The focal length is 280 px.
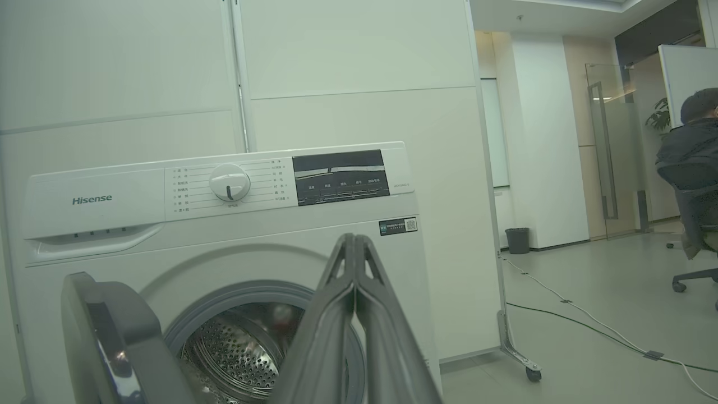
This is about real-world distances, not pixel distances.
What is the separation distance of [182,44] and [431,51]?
2.925ft

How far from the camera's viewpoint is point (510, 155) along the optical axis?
11.032ft

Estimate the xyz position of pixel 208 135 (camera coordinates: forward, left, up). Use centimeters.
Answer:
(91.6, 50.6, 27.1)

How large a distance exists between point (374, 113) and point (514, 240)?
9.518 feet

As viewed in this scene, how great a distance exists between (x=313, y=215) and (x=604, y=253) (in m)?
3.470

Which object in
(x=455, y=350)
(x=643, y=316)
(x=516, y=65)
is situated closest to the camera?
(x=455, y=350)

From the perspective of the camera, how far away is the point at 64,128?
0.829m

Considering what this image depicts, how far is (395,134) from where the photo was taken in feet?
3.454

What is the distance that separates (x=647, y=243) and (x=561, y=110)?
1782 millimetres

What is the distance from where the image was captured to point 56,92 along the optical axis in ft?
2.680

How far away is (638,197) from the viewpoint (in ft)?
10.666

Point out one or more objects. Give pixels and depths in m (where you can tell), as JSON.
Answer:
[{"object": "steel drum", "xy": [240, 347], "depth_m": 0.675}, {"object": "seated person", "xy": [696, 135]}]

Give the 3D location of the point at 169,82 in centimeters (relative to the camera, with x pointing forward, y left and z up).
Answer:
(88.6, 63.0, 44.2)

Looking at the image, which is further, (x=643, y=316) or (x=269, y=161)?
(x=643, y=316)

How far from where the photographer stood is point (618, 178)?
10.602 ft

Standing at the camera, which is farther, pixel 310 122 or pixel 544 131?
pixel 544 131

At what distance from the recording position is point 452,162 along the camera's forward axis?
1.105 m

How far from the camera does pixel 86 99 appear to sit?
838 mm
